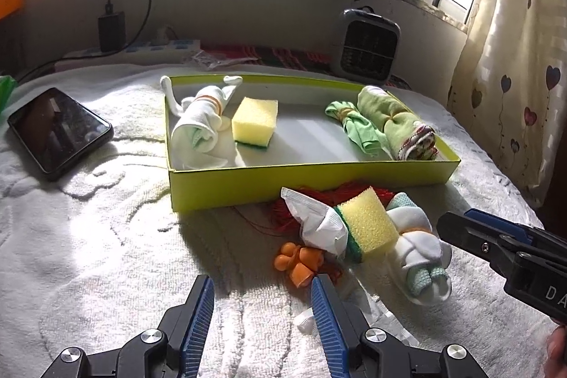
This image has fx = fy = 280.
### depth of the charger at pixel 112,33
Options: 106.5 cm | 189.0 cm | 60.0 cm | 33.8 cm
33.8 cm

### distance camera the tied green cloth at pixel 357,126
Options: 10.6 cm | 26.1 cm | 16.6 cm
26.1 cm

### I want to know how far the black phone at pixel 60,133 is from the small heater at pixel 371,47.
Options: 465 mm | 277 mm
465 mm

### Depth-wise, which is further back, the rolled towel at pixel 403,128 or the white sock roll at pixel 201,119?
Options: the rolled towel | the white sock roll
the rolled towel

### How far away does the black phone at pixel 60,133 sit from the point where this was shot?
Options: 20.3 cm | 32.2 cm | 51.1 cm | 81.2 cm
20.3 cm

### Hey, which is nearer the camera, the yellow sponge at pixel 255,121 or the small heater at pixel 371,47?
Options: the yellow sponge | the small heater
the yellow sponge

